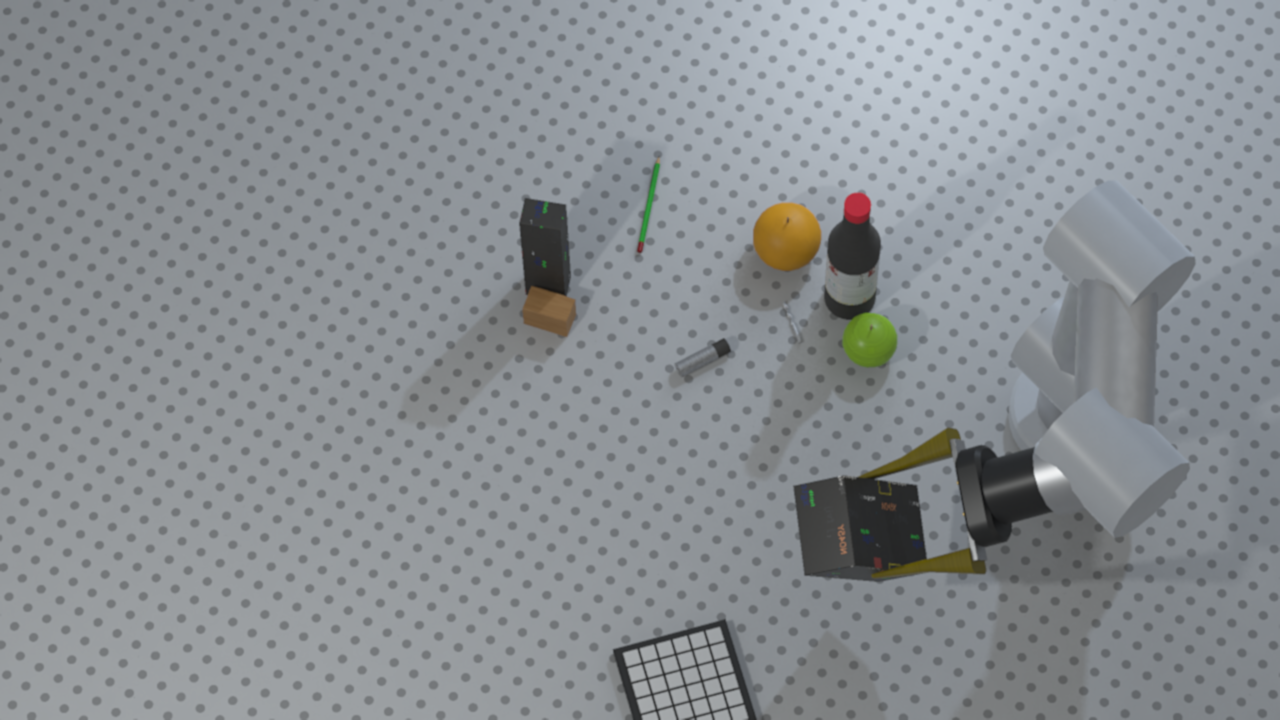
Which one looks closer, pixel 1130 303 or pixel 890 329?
pixel 1130 303

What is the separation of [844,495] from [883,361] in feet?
1.181

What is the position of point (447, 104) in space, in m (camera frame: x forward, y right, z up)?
(4.490, -0.229, 0.303)

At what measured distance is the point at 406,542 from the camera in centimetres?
425.2

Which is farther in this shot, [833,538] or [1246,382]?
[1246,382]

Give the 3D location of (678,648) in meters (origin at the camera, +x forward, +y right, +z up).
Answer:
(4.175, 0.043, -0.318)

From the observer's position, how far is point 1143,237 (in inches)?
154.07

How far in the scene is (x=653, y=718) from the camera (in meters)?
4.141

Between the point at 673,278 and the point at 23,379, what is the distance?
757mm

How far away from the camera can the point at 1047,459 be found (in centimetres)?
389.9

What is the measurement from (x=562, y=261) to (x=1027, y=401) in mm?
549

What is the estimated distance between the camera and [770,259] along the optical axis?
4347 millimetres

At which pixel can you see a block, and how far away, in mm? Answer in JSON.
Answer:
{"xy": [549, 311], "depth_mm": 4326}

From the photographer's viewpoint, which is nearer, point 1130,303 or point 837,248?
point 1130,303

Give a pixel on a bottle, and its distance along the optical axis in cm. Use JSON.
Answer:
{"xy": [852, 261], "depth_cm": 423.3}

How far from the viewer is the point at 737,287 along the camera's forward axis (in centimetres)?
438.2

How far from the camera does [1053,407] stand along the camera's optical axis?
420.7cm

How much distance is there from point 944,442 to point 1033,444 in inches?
11.25

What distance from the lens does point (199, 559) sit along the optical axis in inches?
167.17
